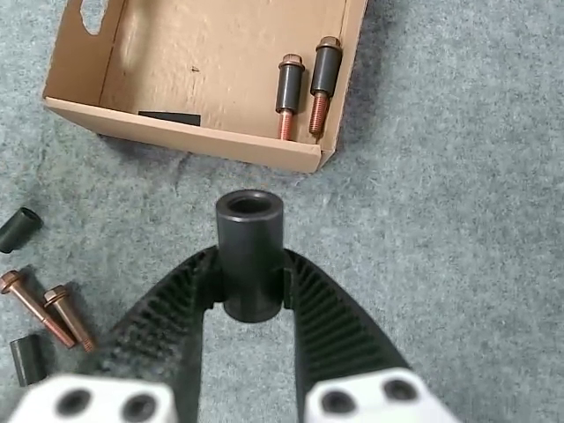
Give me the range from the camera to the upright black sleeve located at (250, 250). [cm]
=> Around 12.1 cm
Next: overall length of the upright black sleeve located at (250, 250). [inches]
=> Around 1.7 in
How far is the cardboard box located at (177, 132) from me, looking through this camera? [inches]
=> Around 10.3 in
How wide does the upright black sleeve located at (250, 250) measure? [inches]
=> Around 0.8 in
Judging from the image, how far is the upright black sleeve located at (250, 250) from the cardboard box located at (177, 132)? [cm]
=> Around 16.3 cm
